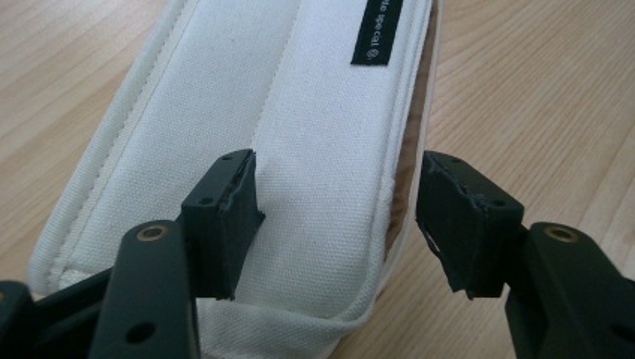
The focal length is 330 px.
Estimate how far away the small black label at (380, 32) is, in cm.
16.0
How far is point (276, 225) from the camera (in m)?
0.112
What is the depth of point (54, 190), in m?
0.136
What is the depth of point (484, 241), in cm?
7.2
